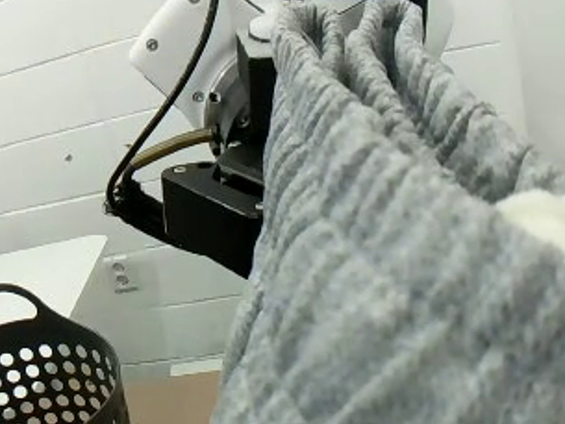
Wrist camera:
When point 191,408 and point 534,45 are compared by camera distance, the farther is point 534,45.
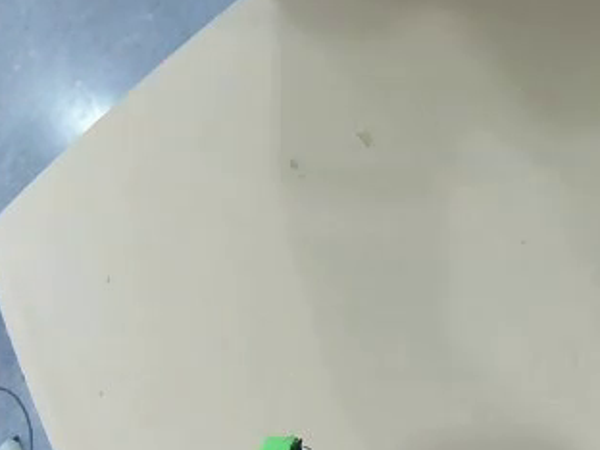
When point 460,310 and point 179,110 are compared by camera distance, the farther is point 179,110.
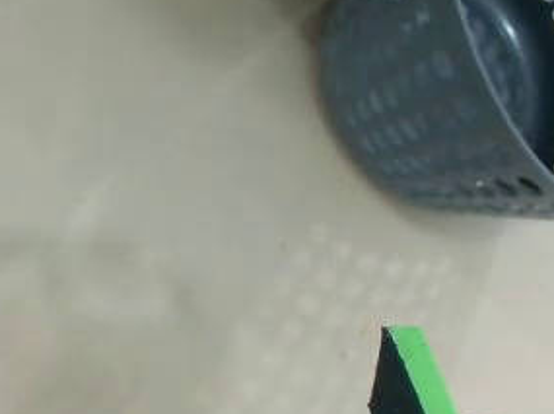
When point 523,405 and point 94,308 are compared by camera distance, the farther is point 523,405.
